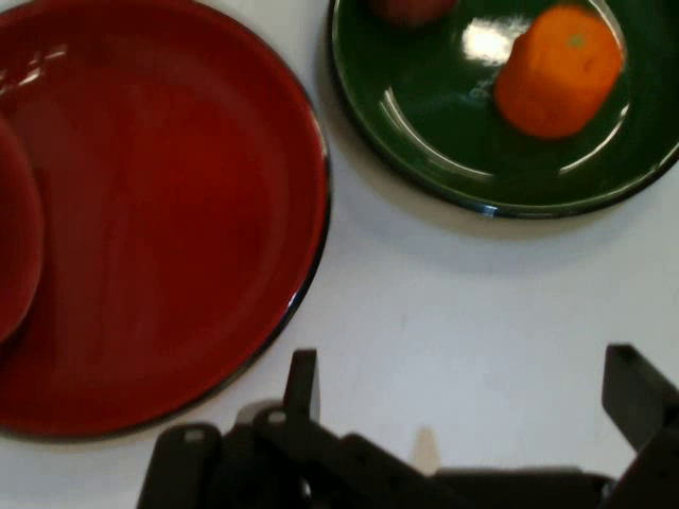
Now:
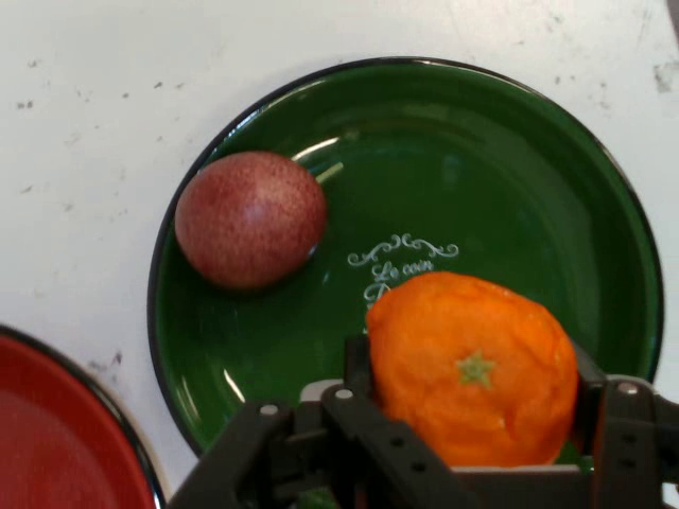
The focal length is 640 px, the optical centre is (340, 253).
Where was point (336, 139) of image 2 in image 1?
out of view
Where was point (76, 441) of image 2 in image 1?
[250, 118]
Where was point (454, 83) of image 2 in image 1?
out of view
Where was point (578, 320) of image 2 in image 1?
[641, 98]
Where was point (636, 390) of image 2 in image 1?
out of view
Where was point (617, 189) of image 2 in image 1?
out of view
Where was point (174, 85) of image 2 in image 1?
out of view
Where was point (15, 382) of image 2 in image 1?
[211, 65]
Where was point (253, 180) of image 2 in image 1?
out of view
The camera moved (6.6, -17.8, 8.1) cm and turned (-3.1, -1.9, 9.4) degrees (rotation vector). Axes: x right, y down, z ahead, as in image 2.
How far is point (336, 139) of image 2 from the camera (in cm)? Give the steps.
Match in image 1: out of view, so can't triangulate
Estimated depth ≈ 32.9 cm
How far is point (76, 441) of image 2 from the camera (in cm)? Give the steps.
Match in image 1: (250, 118)
Lens distortion: small
Corrected for the turn = (250, 118) rotated by (3.1, 1.9, -9.4) degrees = (247, 97)
Parallax in y = 97 - 441 = -344 px
Pixels from centre = 97 - 253 = -156 px
Depth = (focal length × move down - pixels from centre × move ahead) / parallax = (640 × (-17.8) - (-156) × 8.1) / (-344) = (-11392 - (-1263.6)) / (-344) = -10128.4 / (-344) = 29.4 cm
